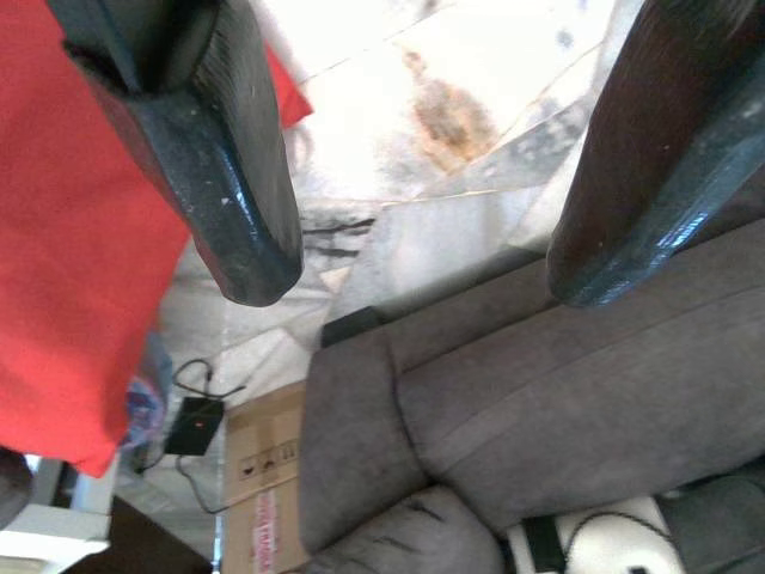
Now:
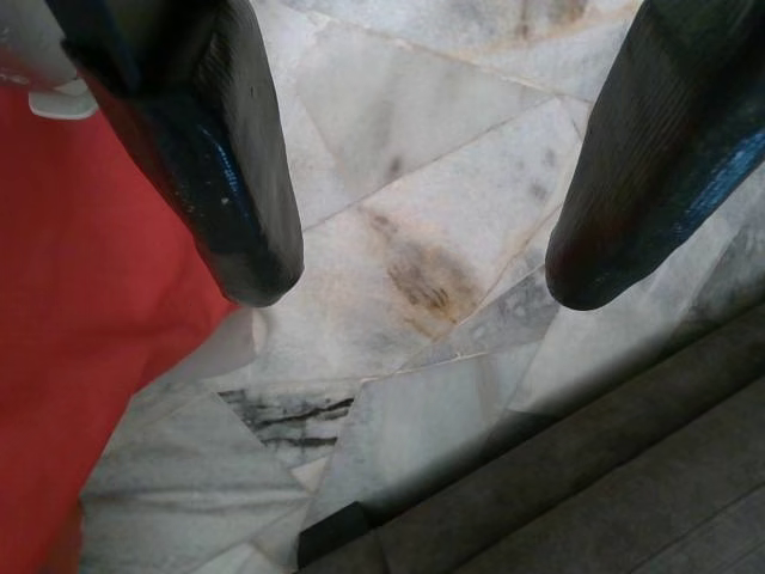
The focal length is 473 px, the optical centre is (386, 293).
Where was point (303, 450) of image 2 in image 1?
[330, 258]
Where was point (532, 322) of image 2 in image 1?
[539, 167]
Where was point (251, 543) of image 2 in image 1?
[285, 328]
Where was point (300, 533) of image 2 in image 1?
[324, 325]
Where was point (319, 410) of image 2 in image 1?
[345, 226]
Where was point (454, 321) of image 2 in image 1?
[469, 158]
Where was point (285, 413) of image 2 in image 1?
[316, 225]
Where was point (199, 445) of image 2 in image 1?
hidden
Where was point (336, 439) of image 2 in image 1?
[358, 252]
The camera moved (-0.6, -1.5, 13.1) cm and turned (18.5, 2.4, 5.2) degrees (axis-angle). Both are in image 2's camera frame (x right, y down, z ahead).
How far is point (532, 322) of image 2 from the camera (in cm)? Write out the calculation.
Same point in image 1: (539, 167)
Lens distortion: small
With the camera's turn undone = (539, 167) rotated by (-18.5, -2.4, -5.2) degrees = (508, 311)
Parallax in x = 508 - 532 = -24 px
Pixels from centre = 508 - 386 = 122 px
Depth = (focal length × move right - pixels from centre × move ahead) / parallax = (473 × (-0.6) - 122 × 13.1) / (-24) = (-283.8 - 1598.2) / (-24) = -1882 / (-24) = 78.4 cm
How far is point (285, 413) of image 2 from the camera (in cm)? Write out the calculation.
Same point in image 1: (316, 225)
Lens distortion: small
With the camera's turn undone = (316, 225) rotated by (-18.5, -2.4, -5.2) degrees = (296, 387)
Parallax in y = 387 - 413 = -26 px
Pixels from centre = 387 - 293 = 94 px
Depth = (focal length × move down - pixels from centre × move ahead) / parallax = (473 × (-1.5) - 94 × 13.1) / (-26) = (-709.5 - 1231.4) / (-26) = -1940.9 / (-26) = 74.7 cm
